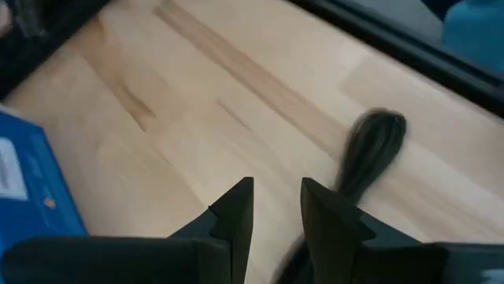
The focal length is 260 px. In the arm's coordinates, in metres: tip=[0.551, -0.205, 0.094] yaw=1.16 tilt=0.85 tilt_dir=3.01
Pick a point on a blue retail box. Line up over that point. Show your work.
Blue retail box: at (39, 213)
Where the gripper would land: (304, 222)
Gap right in the picture ~ -0.197 m
Gap up in the picture ~ 0.008 m
Picture right, in the arm's axes = (cos(yaw), sin(yaw)) = (cos(1.16), sin(1.16)) = (0.399, 0.917)
Picture up, in the arm's axes = (-sin(yaw), cos(yaw)) = (-0.917, 0.399)
Move = gap right * picture right + gap up * picture up = -0.197 * (0.399, 0.917) + 0.008 * (-0.917, 0.399) = (-0.086, -0.177) m
Target = tip + move = (0.551, -0.205) + (-0.086, -0.177) = (0.465, -0.382) m
Length of the move = sqrt((-0.086)**2 + (-0.177)**2) = 0.197 m
Lined up to begin with (within 0.02 m)? 0.197 >= 0.02, so no
